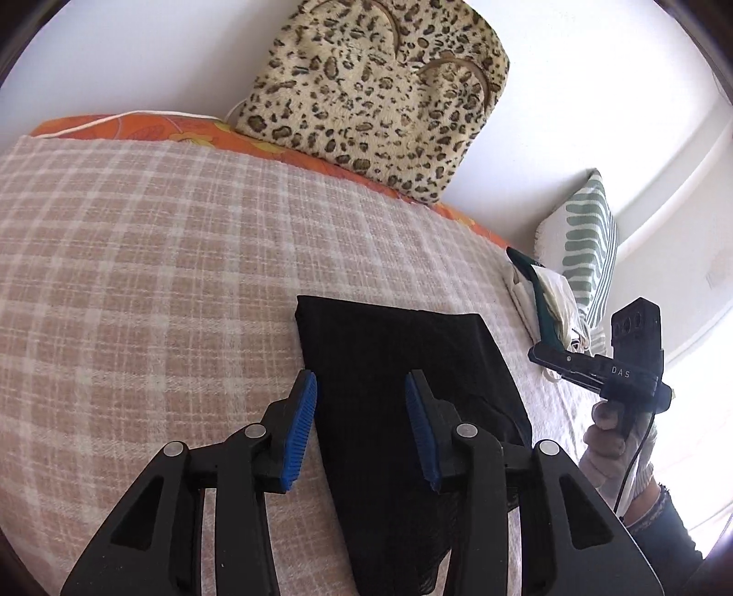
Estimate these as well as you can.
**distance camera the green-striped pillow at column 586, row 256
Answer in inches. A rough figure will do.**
26 inches.

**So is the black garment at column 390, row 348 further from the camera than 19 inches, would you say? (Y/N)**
N.

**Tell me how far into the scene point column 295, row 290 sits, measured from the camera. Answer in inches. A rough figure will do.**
9 inches.

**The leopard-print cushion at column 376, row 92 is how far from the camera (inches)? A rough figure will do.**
13 inches.

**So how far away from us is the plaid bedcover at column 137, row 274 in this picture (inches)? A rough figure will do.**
6 inches.

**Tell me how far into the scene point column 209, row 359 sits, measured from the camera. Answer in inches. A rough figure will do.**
6 inches.

